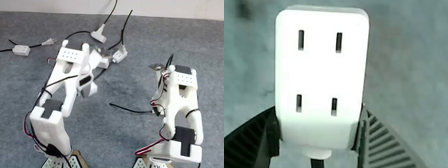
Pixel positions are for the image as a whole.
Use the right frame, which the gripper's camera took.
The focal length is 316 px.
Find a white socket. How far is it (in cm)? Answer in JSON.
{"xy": [321, 72], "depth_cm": 11.7}
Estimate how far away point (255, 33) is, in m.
0.149
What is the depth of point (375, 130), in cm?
11.4
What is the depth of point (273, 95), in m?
0.174
